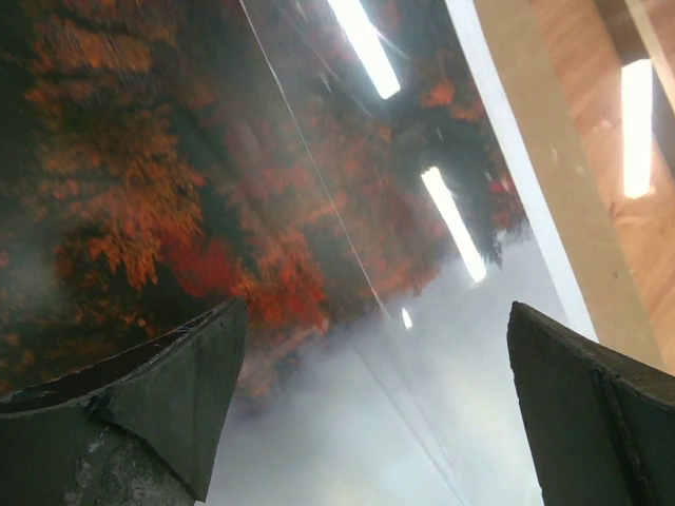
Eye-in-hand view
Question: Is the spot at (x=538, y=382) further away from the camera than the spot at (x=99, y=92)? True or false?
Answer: False

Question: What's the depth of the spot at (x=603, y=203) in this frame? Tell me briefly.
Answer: Along the camera's viewing axis, the spot at (x=603, y=203) is 0.280m out.

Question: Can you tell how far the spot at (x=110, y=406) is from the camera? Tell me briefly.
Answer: In camera coordinates, the spot at (x=110, y=406) has a depth of 0.076m.

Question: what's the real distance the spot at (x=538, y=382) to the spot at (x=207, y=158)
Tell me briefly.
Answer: distance from the spot at (x=538, y=382) to the spot at (x=207, y=158) is roughly 0.149m

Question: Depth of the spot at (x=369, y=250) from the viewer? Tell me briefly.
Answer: Relative to the camera, the spot at (x=369, y=250) sits at a depth of 0.219m.

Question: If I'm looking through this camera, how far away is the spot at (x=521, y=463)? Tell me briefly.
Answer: Looking through the camera, the spot at (x=521, y=463) is about 0.267m away.

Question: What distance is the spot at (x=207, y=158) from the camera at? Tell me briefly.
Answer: The spot at (x=207, y=158) has a depth from the camera of 0.191m.

